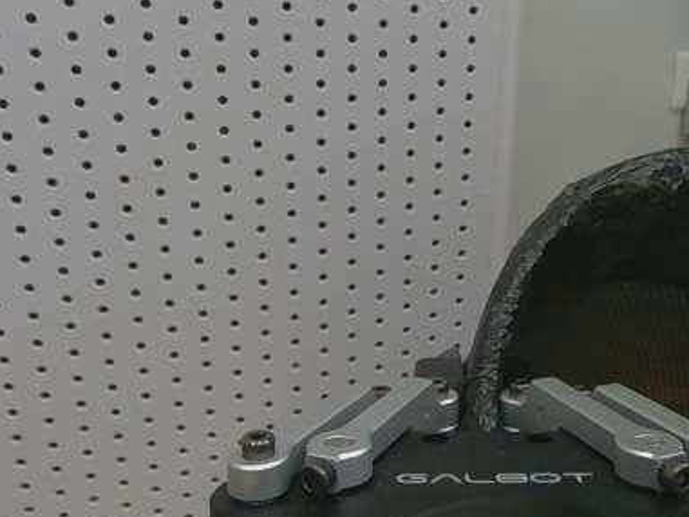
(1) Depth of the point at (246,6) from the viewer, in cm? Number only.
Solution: 36.4
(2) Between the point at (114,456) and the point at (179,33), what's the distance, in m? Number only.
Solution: 0.247
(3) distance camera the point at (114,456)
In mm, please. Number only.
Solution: 444
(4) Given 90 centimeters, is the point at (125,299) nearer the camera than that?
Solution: Yes.
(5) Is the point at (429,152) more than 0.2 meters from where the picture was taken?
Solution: Yes.
